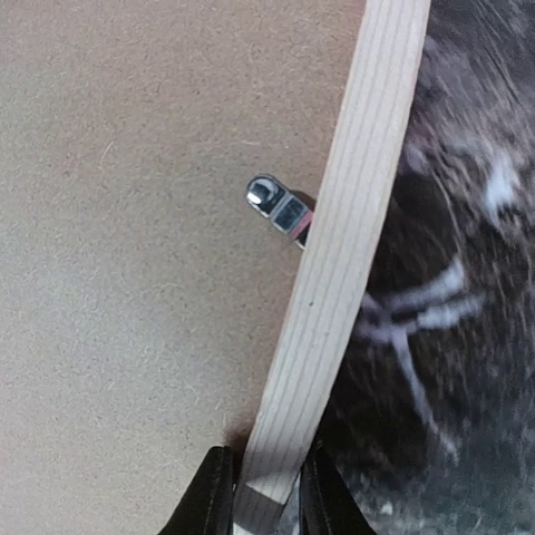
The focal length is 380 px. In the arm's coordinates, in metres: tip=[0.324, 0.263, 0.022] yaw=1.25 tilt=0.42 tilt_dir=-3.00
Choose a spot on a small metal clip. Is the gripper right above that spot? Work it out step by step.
Small metal clip: pixel (289, 214)
Where the gripper would land: (266, 462)
Gap right in the picture: about 0.006 m
Gap up in the picture: about 0.064 m
Picture right, in the arm's axes = (cos(yaw), sin(yaw)) = (cos(1.25), sin(1.25)) = (0.315, 0.949)
Picture up, in the arm's axes = (-sin(yaw), cos(yaw)) = (-0.949, 0.315)
Move = gap right * picture right + gap up * picture up = 0.006 * (0.315, 0.949) + 0.064 * (-0.949, 0.315) = (-0.059, 0.026) m
New position = tip + move = (0.324, 0.263) + (-0.059, 0.026) = (0.265, 0.289) m
Distance to move = sqrt((-0.059)^2 + 0.026^2) = 0.064 m
Lined up (within 0.02 m)? 0.064 >= 0.02, so no
